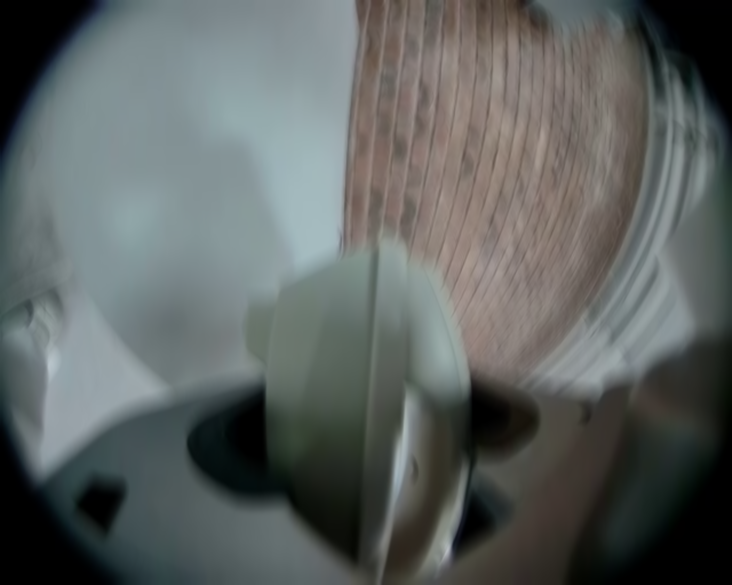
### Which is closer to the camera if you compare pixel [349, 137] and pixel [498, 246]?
pixel [349, 137]

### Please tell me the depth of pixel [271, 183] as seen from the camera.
14.1 cm

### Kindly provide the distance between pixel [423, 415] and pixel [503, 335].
124.6 cm

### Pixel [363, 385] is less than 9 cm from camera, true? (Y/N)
Y

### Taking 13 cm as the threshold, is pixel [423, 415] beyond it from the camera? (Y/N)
N

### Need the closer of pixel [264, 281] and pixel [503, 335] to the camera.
pixel [264, 281]

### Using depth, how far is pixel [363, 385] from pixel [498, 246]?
79.5 cm

